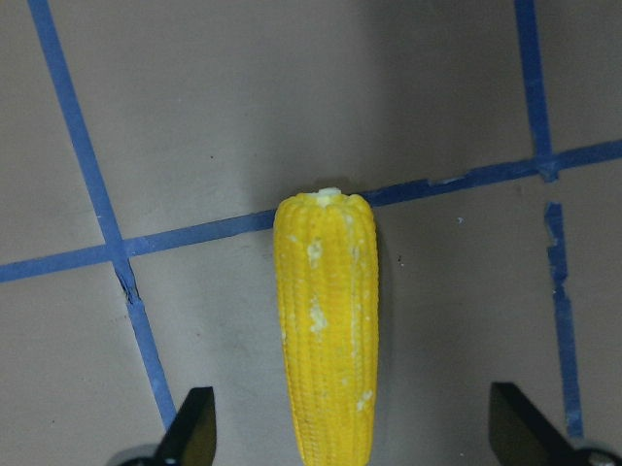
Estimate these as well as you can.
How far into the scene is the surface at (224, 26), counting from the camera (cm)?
22.4 cm
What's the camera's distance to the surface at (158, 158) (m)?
0.238 m
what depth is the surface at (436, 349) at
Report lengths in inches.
10.3 in
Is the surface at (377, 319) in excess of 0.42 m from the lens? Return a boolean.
false
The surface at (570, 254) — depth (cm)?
24.9 cm
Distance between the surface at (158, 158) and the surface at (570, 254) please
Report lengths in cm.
23.0 cm
